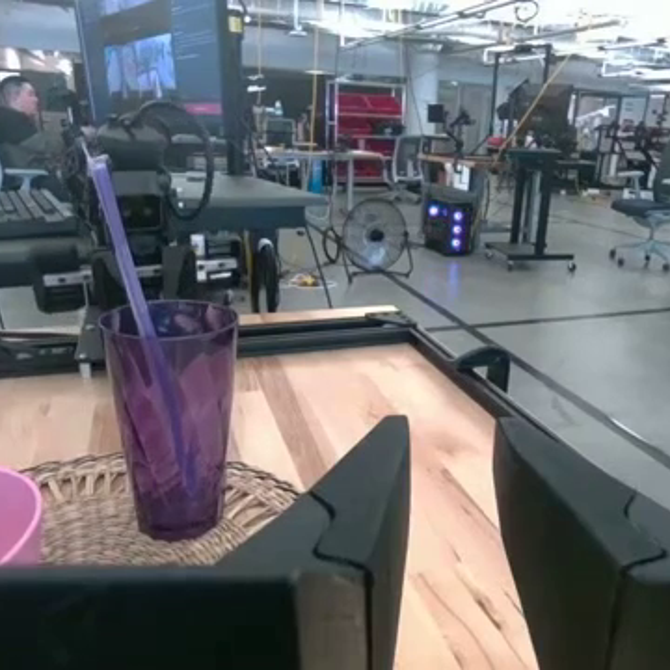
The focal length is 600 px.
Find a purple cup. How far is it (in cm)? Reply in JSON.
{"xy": [177, 481], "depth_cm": 40.2}
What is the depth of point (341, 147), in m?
5.433
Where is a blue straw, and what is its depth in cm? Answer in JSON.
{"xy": [140, 300], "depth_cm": 37.4}
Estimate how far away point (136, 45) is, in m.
1.093
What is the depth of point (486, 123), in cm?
585.4
